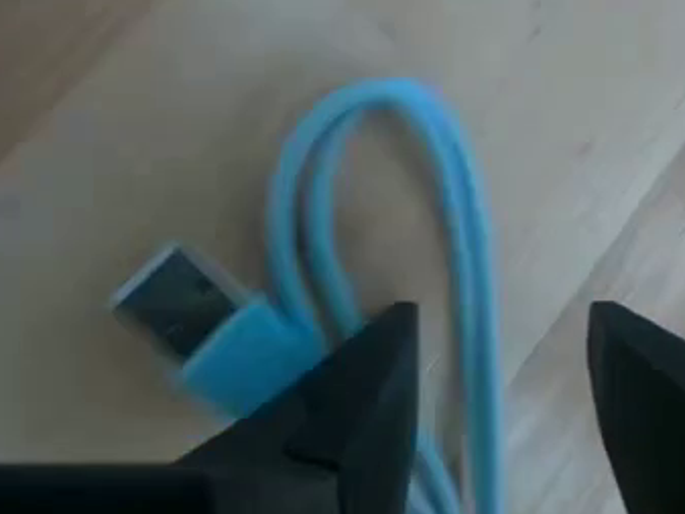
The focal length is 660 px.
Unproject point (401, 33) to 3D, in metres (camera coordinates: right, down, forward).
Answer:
(0.009, -0.035, 0.100)

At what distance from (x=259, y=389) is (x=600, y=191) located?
0.073 metres

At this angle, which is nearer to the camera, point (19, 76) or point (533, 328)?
point (19, 76)

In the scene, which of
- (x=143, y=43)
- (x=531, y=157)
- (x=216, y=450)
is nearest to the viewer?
(x=216, y=450)

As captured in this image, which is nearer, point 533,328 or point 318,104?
point 318,104

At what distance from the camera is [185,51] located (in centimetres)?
9.0

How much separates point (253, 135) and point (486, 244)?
4.4cm

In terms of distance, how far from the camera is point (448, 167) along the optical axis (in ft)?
0.354

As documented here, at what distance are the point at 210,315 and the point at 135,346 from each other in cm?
1.1

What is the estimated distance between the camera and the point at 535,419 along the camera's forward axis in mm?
130

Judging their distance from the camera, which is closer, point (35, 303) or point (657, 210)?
point (35, 303)

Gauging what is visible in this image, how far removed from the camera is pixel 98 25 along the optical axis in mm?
86

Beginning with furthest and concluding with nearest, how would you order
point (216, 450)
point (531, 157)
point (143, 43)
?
point (531, 157)
point (143, 43)
point (216, 450)

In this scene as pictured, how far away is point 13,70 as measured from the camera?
84 mm

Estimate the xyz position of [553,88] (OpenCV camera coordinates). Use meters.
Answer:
(0.038, -0.030, 0.112)

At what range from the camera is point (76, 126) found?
88mm

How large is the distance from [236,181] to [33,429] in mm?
42

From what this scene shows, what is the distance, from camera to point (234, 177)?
96 millimetres

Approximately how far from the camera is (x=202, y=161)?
0.308ft

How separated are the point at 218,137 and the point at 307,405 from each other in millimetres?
41

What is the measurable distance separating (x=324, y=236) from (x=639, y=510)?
58mm

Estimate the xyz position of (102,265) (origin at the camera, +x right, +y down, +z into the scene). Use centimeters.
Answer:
(-3.1, 0.1, 9.3)

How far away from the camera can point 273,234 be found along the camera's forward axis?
9.9cm
